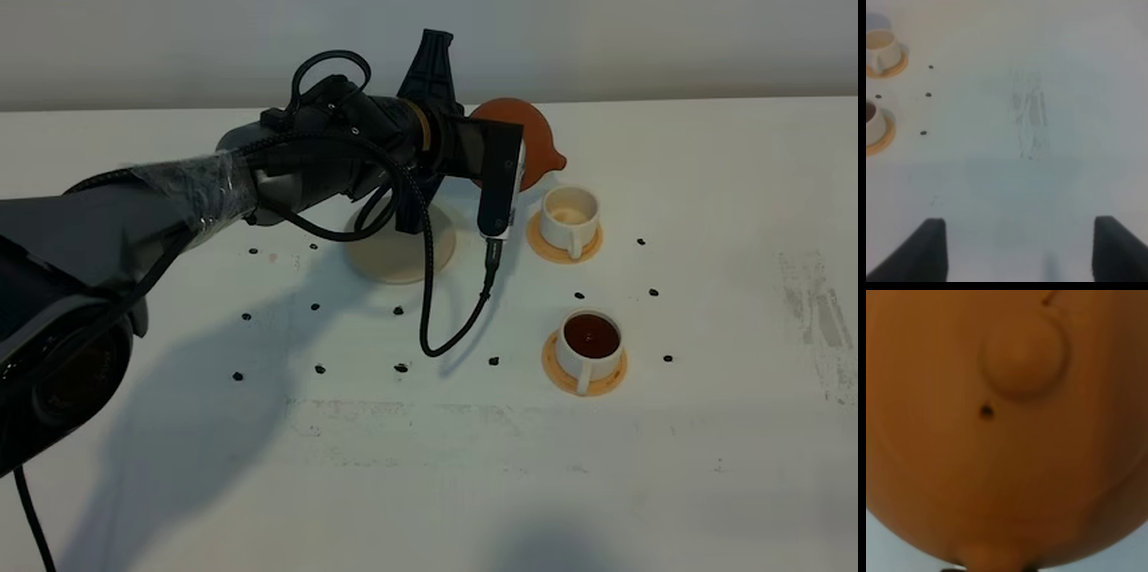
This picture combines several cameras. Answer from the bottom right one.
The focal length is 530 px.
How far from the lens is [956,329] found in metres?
0.093

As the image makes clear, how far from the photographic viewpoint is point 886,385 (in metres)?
0.094

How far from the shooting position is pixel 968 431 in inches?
3.67

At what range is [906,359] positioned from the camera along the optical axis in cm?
9.4

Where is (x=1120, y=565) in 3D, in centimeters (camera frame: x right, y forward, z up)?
(4.6, 22.2, -5.5)

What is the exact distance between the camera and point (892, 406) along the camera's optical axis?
0.308 ft

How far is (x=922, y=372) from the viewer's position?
94 mm

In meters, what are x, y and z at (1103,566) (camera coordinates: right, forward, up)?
(0.041, 0.230, -0.058)

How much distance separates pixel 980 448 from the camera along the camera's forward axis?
0.306 feet

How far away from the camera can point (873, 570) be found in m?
0.273

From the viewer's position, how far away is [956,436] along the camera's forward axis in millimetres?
93

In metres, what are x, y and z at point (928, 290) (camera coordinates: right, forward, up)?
(-0.014, 0.094, 0.024)
